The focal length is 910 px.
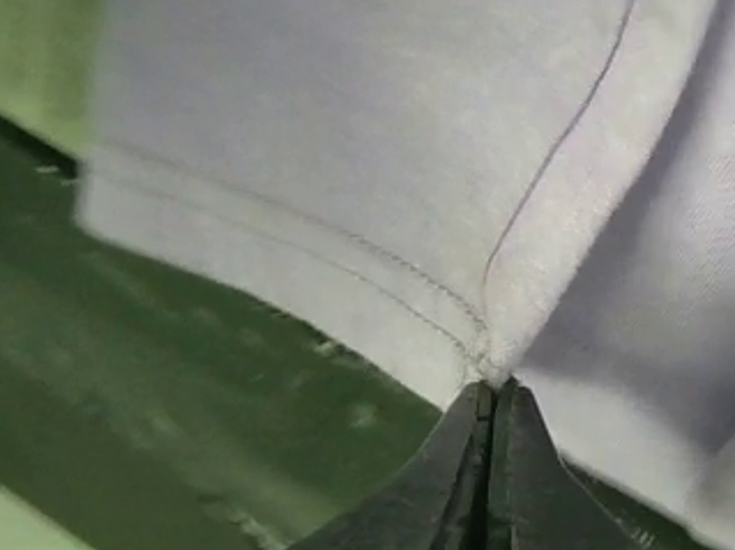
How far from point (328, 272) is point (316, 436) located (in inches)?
1.84

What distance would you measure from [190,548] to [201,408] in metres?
0.050

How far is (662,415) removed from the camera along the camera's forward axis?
157 mm

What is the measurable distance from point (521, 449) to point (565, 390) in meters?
0.057

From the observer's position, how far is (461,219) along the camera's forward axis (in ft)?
0.538

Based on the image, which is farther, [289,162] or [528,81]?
[289,162]

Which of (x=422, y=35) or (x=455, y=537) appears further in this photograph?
(x=422, y=35)

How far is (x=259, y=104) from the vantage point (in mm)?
182

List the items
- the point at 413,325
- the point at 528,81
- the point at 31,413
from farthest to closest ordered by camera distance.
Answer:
the point at 31,413, the point at 413,325, the point at 528,81

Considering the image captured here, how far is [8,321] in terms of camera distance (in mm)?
259

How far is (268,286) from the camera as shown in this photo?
0.198 metres

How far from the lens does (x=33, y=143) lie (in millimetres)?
230

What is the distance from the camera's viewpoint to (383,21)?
0.527 feet

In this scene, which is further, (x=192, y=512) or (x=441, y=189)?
(x=192, y=512)

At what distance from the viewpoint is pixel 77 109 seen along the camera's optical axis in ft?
0.708

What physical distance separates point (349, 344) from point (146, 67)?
69 mm

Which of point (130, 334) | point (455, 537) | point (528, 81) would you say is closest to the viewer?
point (455, 537)

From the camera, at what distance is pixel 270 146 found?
184 millimetres

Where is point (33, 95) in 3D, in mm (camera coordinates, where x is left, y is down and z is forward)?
(74, -41, 222)

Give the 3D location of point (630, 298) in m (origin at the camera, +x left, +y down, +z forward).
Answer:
(-0.046, 0.004, 0.154)

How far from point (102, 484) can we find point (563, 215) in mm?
171

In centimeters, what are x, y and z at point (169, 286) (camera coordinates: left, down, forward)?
(4.5, 0.3, 22.1)

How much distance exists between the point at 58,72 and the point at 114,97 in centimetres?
2.2
